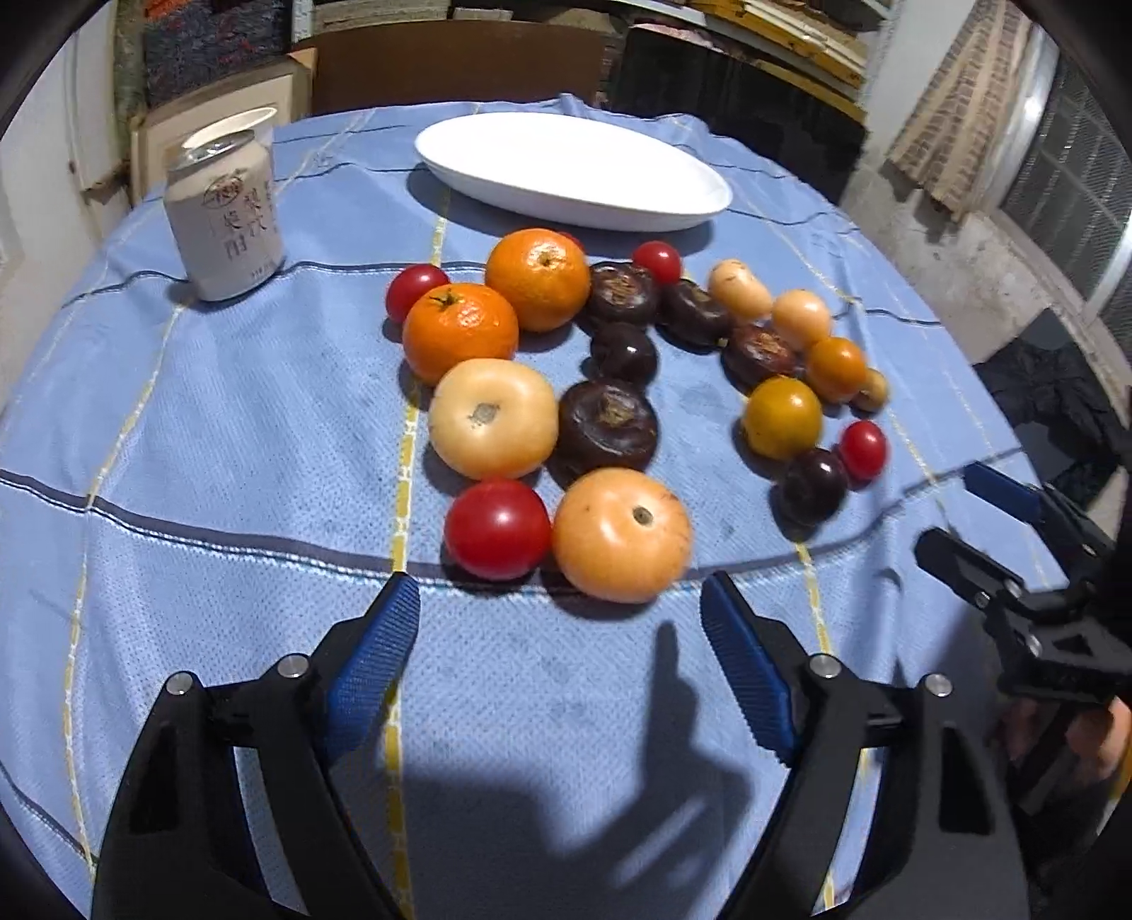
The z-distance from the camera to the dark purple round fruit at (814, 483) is 5.8 in.
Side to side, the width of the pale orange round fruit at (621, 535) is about 1.7 in.
